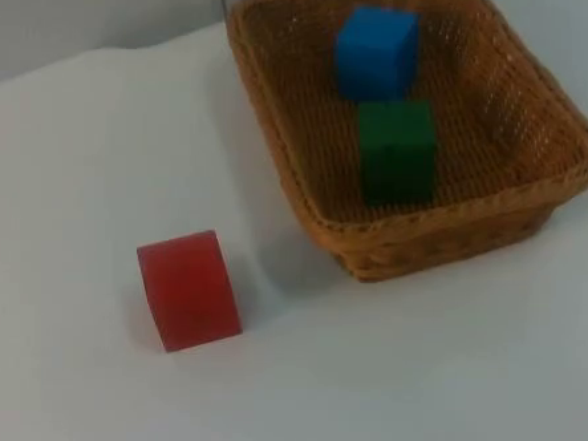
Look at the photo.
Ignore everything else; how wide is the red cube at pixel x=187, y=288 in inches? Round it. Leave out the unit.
2
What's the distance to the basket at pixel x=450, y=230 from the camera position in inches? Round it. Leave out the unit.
19
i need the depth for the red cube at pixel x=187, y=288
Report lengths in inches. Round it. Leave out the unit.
19
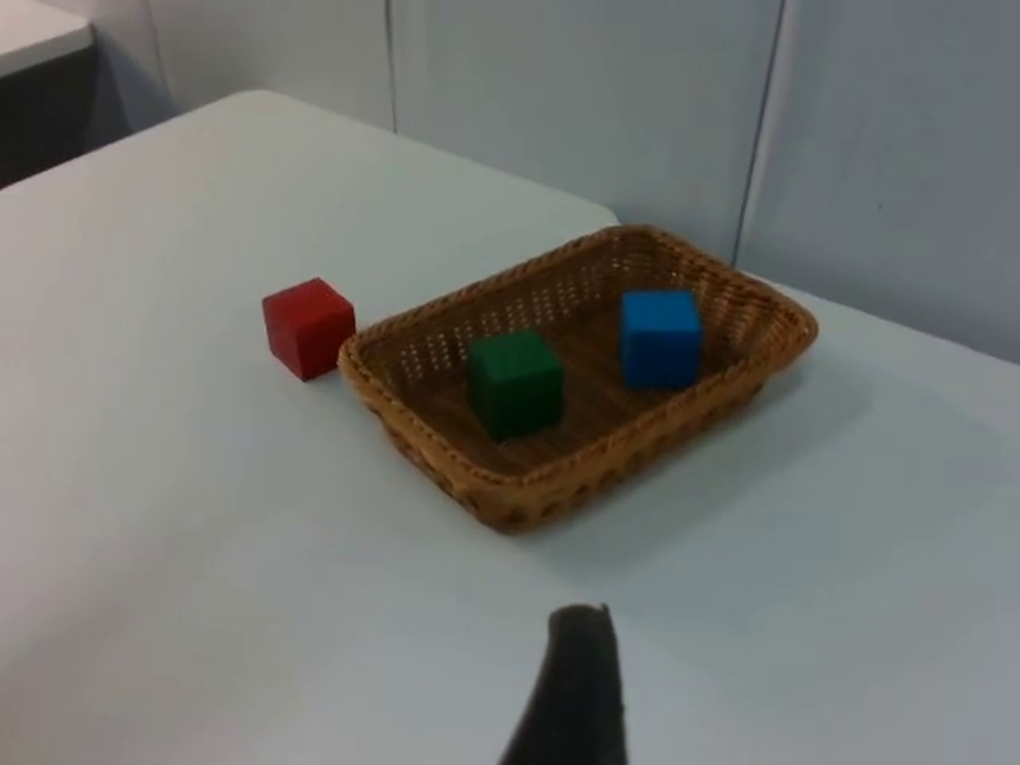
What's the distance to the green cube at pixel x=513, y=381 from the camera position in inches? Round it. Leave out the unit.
24
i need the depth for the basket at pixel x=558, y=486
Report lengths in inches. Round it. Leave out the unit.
21
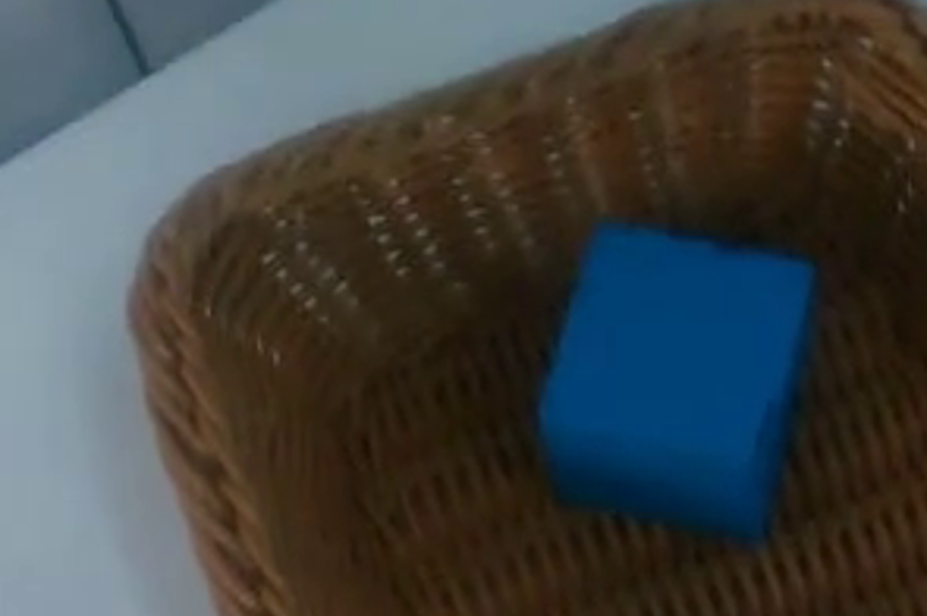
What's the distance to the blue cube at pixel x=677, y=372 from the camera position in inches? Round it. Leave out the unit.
16
